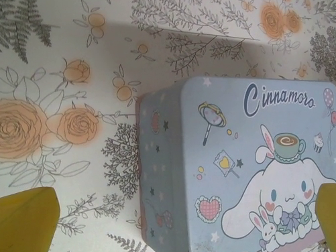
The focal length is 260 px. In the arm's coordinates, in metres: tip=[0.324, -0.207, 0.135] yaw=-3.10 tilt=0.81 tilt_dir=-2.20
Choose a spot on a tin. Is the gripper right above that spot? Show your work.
Tin: at (260, 169)
Where the gripper would land: (98, 170)
Offset right in the picture ≈ 0.089 m
Offset up in the picture ≈ 0.000 m
Picture right, in the arm's axes = (cos(yaw), sin(yaw)) = (cos(-3.10), sin(-3.10)) = (-0.999, -0.042)
Picture up, in the arm's axes = (-sin(yaw), cos(yaw)) = (0.042, -0.999)
Move = offset right * picture right + offset up * picture up = 0.089 * (-0.999, -0.042) + 0.000 * (0.042, -0.999) = (-0.089, -0.004) m
Target = tip + move = (0.324, -0.207) + (-0.089, -0.004) = (0.235, -0.211) m
Length of the move = sqrt((-0.089)^2 + (-0.004)^2) = 0.089 m
Lined up (within 0.02 m)? 0.089 >= 0.02, so no
